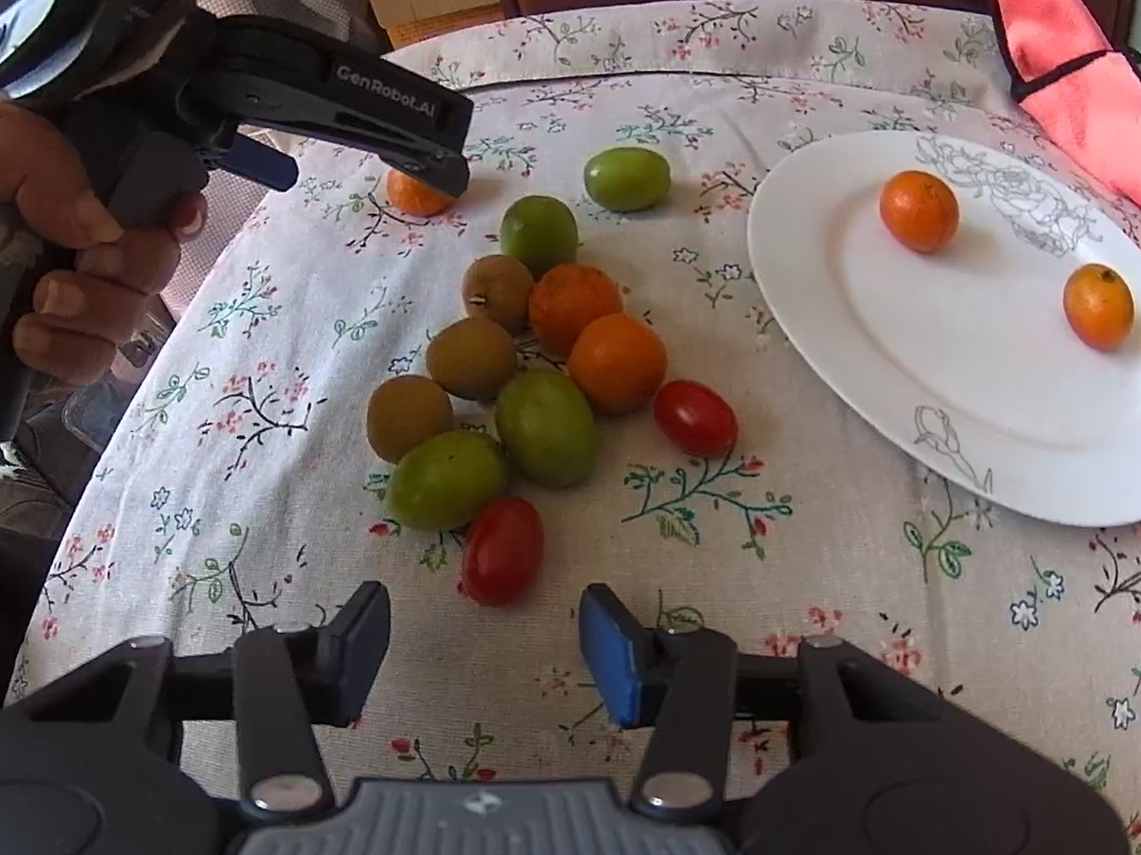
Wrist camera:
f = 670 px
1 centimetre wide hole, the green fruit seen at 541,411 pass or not no
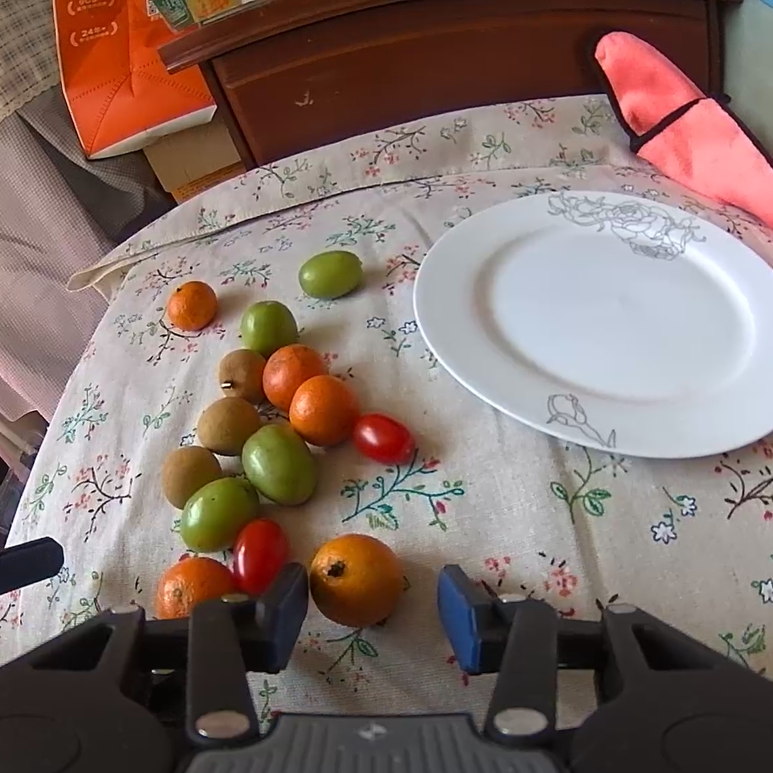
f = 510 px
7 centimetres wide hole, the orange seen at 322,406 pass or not yes
